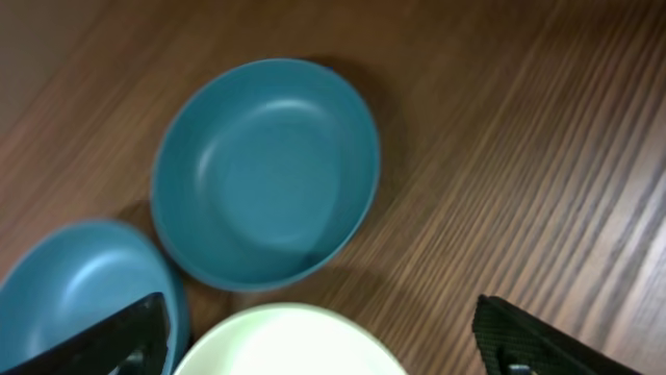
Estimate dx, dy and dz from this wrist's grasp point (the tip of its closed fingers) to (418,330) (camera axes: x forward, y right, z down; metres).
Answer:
(0.166, 0.069, 0.077)

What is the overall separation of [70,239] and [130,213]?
56 mm

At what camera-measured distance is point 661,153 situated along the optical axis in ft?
0.846

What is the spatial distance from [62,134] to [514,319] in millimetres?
503

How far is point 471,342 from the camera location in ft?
0.824

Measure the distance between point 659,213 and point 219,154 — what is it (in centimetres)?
37.3

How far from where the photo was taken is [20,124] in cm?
42.9

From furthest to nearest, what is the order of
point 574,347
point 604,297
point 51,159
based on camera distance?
1. point 51,159
2. point 604,297
3. point 574,347

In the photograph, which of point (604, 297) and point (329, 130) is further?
point (329, 130)

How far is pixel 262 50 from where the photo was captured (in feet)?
1.228

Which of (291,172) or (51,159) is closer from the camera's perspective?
(291,172)

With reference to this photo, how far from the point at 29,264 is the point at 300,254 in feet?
0.832

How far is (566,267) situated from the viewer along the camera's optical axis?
0.823 ft

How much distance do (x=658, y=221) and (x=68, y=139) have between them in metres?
0.585

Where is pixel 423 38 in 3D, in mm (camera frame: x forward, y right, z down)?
(333, 92, -147)

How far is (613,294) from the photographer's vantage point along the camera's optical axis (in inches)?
9.43

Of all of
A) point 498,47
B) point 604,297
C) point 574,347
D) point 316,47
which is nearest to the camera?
point 574,347

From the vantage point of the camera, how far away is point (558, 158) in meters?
0.273

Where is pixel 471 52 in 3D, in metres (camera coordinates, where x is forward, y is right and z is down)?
(0.317, 0.134, -0.126)

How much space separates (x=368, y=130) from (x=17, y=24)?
21.83 inches

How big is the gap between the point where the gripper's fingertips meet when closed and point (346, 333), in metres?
0.183

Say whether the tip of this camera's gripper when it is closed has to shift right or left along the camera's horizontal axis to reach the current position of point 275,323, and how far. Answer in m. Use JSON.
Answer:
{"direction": "left", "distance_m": 0.044}

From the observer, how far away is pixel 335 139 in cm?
32.1

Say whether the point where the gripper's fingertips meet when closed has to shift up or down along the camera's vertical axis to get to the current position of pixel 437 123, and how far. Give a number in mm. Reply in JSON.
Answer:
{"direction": "up", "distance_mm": 92}

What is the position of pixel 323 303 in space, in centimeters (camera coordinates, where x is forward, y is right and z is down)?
(28.3, -0.6, 9.8)

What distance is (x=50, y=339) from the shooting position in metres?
0.324

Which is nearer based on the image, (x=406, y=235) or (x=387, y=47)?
(x=406, y=235)
